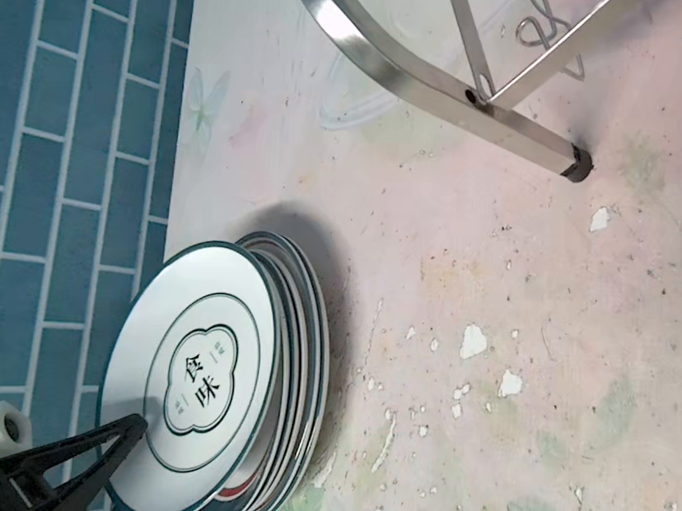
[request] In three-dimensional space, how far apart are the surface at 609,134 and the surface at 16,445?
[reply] 39.2 centimetres
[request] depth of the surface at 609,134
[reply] 25.2 centimetres
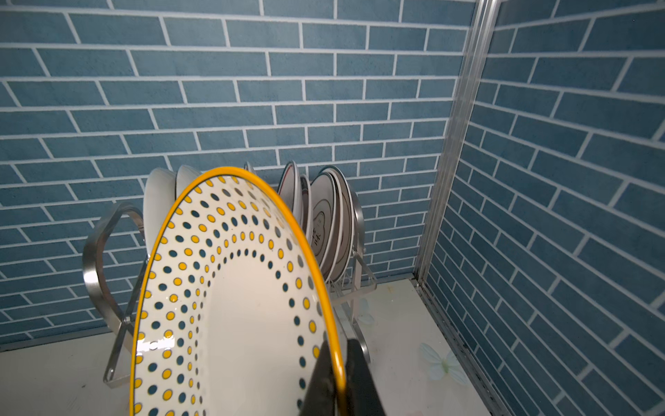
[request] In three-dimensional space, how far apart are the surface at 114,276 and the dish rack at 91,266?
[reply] 42.4 centimetres
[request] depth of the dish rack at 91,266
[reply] 25.5 centimetres
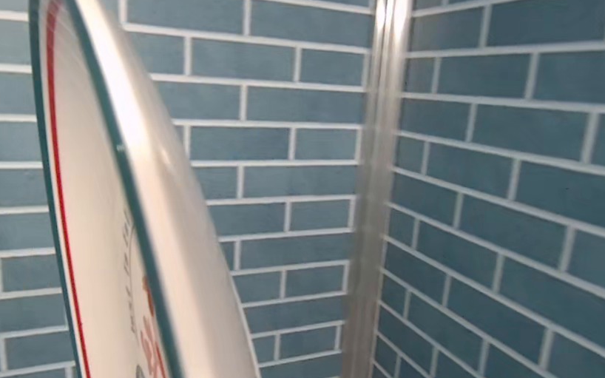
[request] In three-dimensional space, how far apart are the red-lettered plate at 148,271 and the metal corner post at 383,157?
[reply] 57.4 centimetres
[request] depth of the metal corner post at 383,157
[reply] 62.1 centimetres
